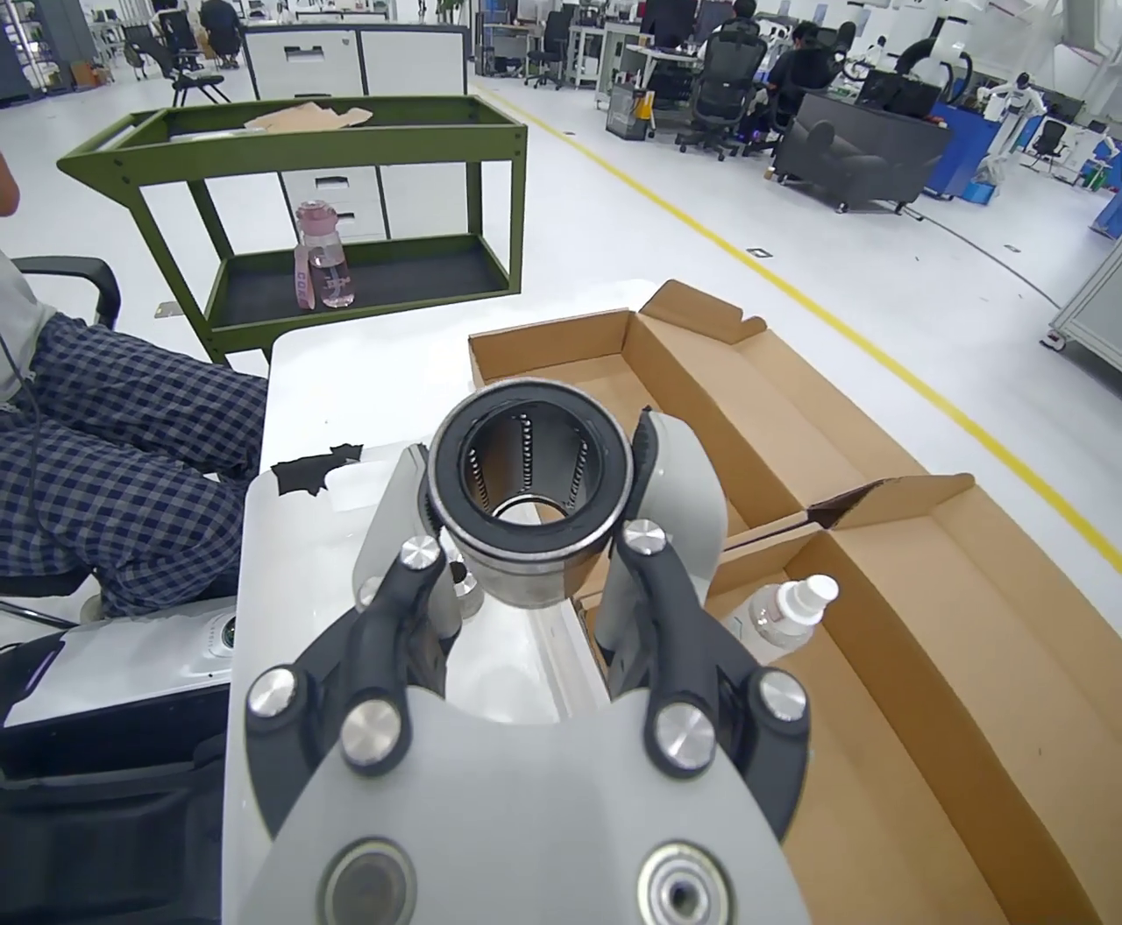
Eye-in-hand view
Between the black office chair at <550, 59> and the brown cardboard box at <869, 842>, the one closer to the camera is the brown cardboard box.
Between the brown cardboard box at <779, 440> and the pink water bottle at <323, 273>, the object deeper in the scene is the pink water bottle.
